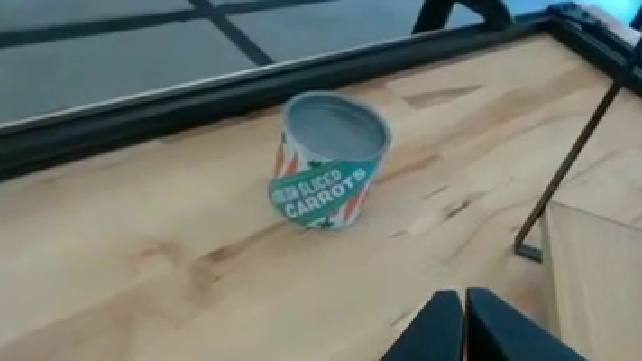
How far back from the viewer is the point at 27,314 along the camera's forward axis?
0.934 feet

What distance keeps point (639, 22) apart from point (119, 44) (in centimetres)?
210.2

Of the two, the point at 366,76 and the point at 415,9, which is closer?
the point at 366,76

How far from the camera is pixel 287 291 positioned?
0.323m

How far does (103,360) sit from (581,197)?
1.190ft

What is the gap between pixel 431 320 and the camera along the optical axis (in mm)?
88

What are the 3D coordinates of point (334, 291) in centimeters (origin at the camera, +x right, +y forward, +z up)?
(0.8, 32.9, -6.3)

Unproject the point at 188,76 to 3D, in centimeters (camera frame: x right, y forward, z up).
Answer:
(-40.8, 194.5, 32.4)

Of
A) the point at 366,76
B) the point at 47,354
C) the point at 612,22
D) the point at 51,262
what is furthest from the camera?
the point at 612,22

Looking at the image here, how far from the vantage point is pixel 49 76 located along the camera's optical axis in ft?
5.899

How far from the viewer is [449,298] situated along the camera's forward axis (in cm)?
9.9

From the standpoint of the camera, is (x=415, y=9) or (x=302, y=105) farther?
(x=415, y=9)

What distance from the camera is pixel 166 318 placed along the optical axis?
0.972 ft

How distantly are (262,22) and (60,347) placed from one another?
2.154 meters

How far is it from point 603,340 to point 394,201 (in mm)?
164

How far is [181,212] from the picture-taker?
0.350 meters

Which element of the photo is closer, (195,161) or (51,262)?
(51,262)

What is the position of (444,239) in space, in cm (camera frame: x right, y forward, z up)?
(8.2, 38.0, -3.9)

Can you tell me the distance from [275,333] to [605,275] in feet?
0.632

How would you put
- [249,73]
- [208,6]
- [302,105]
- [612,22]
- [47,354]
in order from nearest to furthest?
1. [47,354]
2. [302,105]
3. [249,73]
4. [612,22]
5. [208,6]

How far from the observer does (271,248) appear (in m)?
0.344

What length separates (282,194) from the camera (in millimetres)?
357

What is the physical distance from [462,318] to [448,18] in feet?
2.010
